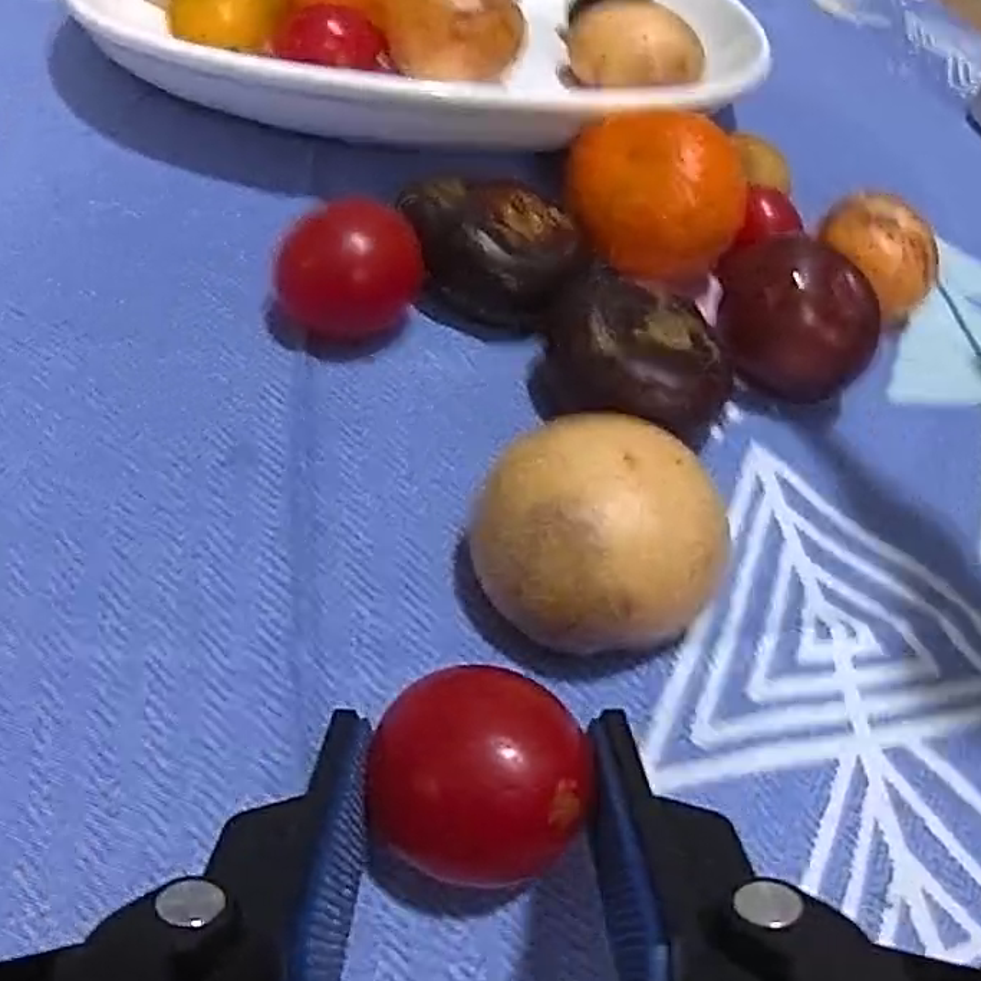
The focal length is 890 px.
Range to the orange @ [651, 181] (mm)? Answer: 195mm
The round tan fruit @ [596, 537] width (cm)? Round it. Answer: 4cm
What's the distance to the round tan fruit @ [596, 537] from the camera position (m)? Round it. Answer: 0.13m
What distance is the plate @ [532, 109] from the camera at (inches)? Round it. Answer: 8in
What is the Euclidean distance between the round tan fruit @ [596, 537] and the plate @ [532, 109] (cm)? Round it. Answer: 12cm
